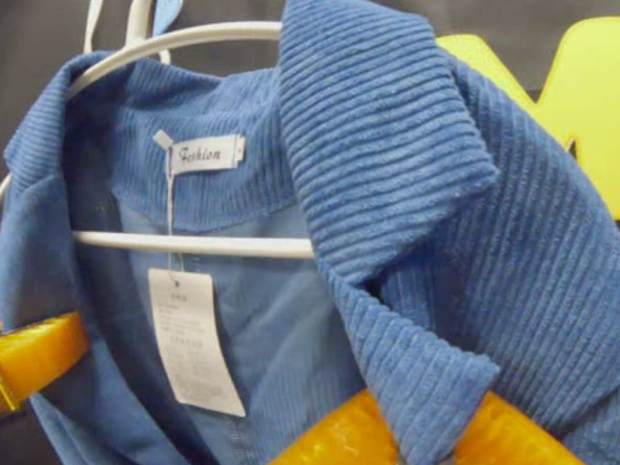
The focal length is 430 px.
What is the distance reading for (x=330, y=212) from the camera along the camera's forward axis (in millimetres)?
117

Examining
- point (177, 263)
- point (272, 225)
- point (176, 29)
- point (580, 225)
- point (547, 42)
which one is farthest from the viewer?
point (176, 29)

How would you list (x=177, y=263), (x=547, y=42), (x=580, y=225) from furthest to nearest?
(x=547, y=42)
(x=177, y=263)
(x=580, y=225)

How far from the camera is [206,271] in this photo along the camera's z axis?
19.7 cm

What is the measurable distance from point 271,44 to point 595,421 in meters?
0.76

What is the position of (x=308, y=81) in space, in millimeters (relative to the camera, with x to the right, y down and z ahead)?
(-3, -52, 120)

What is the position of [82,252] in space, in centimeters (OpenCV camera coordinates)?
(-13.5, 1.4, 21.6)

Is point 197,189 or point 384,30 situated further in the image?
point 197,189

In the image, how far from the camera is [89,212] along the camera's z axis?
0.22 metres

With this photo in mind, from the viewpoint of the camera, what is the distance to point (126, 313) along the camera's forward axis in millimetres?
222

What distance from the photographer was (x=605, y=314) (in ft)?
0.33

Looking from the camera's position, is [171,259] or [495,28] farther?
[495,28]

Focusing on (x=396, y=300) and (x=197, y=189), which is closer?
(x=396, y=300)

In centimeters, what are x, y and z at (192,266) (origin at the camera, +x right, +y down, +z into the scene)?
(-5.9, 1.9, 20.1)

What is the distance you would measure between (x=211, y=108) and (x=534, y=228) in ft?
0.54

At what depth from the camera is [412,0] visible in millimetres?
535

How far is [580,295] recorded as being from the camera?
104mm

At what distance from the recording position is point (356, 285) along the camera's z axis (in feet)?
0.38

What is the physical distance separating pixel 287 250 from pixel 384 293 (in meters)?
0.06

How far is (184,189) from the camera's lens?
0.644 feet

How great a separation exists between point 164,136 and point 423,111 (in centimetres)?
14.4

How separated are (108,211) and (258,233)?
0.11m

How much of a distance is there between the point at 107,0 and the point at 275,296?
124.0cm
